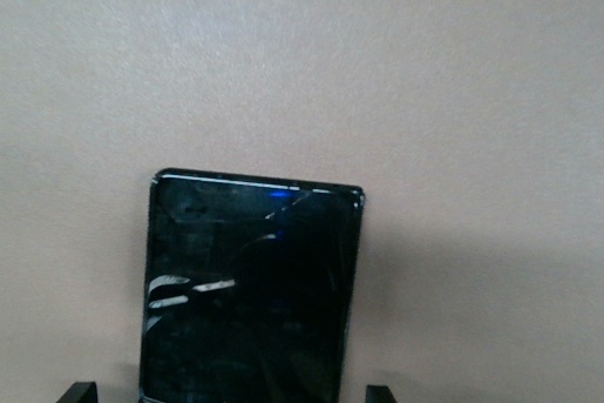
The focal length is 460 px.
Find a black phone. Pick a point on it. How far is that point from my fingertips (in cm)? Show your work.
Where the fingertips would meet: at (235, 396), depth ~ 16.4 cm
Black phone: at (251, 264), depth ~ 14.9 cm
Ahead = object depth - fingertip depth = 14.9 - 16.4 = -1.5 cm
Right of the fingertips ~ 0.6 cm
Down from the fingertips ~ -4.9 cm
Straight-line distance = sqrt(ahead**2 + right**2 + down**2) = sqrt((-1.5)**2 + 0.6**2 + (-4.9)**2) = 5.2 cm
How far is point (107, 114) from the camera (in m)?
0.157
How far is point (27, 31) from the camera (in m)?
0.154
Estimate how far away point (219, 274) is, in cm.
15.0
